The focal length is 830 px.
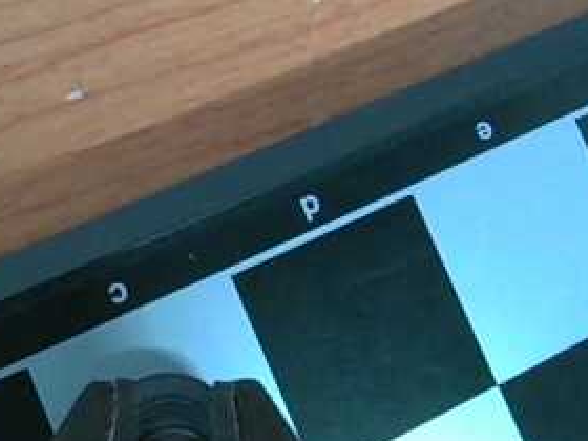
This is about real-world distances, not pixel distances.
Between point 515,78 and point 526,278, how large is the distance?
3.2cm

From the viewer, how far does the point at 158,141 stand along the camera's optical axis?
13.6 cm

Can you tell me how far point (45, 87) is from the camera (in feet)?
0.429

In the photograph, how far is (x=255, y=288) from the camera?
123mm

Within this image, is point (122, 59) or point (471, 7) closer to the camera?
point (122, 59)

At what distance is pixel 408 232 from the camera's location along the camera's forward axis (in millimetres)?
131

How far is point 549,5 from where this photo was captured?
0.161 m

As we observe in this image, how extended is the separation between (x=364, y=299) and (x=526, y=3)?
7.0cm

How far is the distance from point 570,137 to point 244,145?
53 mm

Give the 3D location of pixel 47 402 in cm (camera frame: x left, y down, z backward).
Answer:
(3.4, 2.5, -11.3)

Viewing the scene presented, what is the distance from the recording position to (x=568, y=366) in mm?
138

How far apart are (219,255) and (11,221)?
3.5 centimetres

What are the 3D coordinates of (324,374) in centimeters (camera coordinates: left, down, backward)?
(-0.4, 2.2, -12.5)

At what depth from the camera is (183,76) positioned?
0.138 meters

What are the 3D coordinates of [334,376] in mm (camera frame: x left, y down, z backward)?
(-6, 23, -126)

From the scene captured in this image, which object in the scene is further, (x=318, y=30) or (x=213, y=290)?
(x=318, y=30)

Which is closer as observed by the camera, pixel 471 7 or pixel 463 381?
pixel 463 381

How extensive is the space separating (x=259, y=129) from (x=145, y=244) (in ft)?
0.112

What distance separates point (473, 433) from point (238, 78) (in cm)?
6.7

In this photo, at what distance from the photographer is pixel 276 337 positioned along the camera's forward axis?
12.3cm

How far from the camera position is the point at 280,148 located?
0.126m
